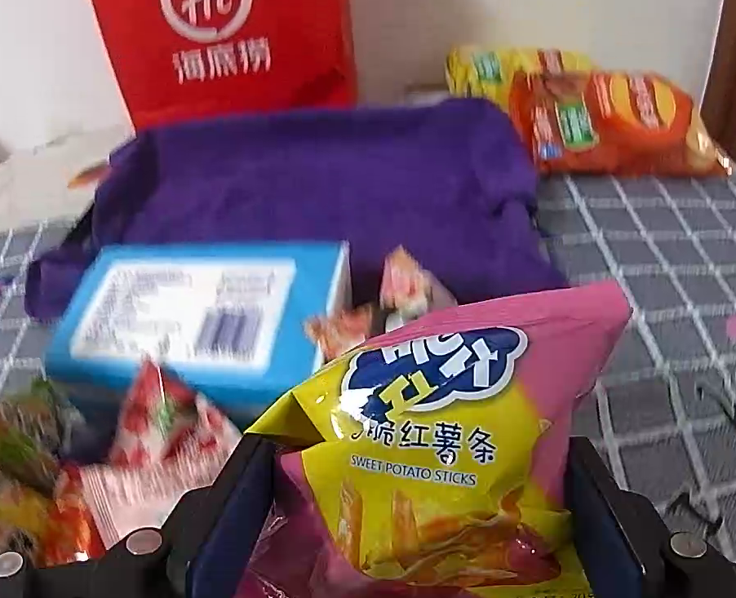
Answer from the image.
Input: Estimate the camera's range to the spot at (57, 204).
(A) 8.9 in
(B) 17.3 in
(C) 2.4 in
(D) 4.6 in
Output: (B) 17.3 in
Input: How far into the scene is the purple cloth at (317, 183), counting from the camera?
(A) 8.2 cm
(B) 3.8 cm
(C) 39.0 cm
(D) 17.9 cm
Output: (C) 39.0 cm
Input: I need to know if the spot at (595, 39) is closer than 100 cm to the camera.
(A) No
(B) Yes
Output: (B) Yes
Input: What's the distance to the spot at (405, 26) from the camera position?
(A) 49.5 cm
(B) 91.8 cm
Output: (A) 49.5 cm
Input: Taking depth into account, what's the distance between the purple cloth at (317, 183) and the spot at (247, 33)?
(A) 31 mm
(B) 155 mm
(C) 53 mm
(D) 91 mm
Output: (B) 155 mm
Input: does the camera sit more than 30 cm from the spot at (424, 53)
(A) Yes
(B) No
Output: (A) Yes
